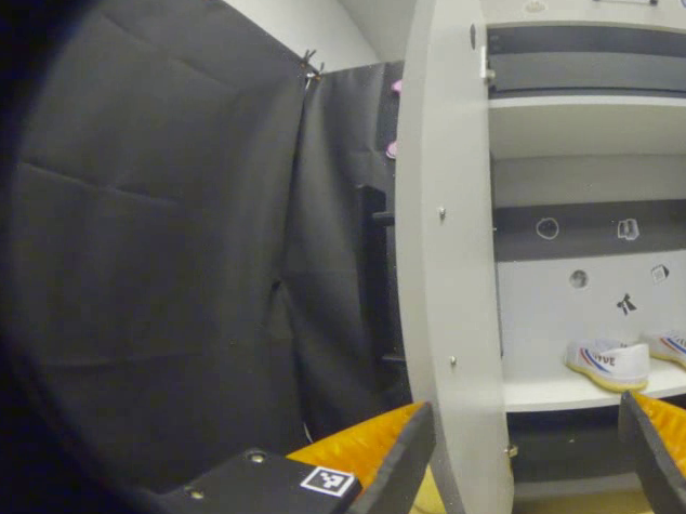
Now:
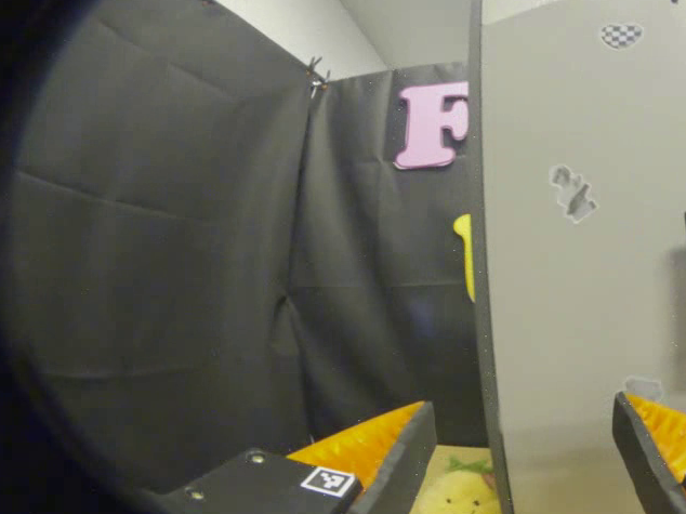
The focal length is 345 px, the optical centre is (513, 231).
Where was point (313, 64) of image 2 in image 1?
[307, 56]
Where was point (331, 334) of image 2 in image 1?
[324, 320]
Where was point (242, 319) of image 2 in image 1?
[238, 304]
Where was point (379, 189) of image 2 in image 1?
[371, 178]
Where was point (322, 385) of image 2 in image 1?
[315, 368]
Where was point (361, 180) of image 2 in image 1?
[355, 169]
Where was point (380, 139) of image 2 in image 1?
[372, 129]
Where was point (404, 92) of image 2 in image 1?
[397, 84]
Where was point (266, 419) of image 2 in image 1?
[261, 401]
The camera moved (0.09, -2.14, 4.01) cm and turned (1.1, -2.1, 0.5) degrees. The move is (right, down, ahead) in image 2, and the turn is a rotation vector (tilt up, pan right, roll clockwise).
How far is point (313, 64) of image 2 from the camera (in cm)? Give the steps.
Same point in image 1: (307, 56)
Lens distortion: too large to triangulate
Depth: about 119.1 cm
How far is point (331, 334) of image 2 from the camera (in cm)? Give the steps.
Same point in image 1: (324, 320)
Lens distortion: too large to triangulate
Depth: about 95.6 cm
